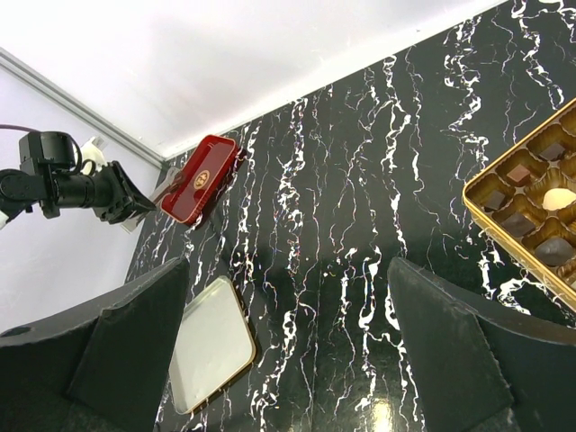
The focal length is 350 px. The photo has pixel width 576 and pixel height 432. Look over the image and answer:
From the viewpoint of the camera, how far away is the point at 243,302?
631 millimetres

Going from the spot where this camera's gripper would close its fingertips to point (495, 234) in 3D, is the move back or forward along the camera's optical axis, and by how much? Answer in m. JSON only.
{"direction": "forward", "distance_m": 0.256}

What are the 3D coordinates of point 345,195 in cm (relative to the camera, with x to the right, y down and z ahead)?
(9.2, -4.1, 60.6)

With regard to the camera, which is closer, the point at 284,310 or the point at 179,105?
the point at 284,310

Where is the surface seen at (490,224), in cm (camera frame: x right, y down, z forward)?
(22.5, 0.5, 39.8)

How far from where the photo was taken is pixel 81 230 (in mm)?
899

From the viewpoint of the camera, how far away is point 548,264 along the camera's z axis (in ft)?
1.208

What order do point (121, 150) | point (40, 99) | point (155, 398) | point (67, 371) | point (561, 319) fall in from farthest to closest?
1. point (121, 150)
2. point (40, 99)
3. point (561, 319)
4. point (155, 398)
5. point (67, 371)

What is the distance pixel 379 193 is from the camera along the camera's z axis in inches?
22.33

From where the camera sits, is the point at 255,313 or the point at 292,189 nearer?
the point at 255,313

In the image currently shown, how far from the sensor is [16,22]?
0.753 meters

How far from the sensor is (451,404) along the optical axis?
9.1 centimetres

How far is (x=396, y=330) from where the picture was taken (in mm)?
455

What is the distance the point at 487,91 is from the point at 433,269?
0.970ft

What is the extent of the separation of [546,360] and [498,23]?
0.699 meters

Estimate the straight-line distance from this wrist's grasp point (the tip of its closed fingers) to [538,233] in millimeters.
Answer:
359

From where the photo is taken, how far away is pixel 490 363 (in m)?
0.072

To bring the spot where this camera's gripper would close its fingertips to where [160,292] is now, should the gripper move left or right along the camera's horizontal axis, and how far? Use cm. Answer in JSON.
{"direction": "left", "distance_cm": 4.3}

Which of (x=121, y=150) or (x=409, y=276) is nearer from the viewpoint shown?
(x=409, y=276)

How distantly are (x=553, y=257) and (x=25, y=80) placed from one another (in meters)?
1.111

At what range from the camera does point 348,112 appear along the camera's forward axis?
69.7 centimetres

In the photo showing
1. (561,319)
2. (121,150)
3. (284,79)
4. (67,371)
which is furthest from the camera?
(121,150)

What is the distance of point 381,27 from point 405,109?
19.8 cm

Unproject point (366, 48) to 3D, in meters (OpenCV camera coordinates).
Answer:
(0.155, -0.354, 0.721)

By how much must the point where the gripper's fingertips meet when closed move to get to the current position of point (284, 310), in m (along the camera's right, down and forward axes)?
(-0.009, 0.127, 0.423)

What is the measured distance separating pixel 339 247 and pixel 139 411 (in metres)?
0.478

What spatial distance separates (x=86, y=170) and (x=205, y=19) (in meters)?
0.378
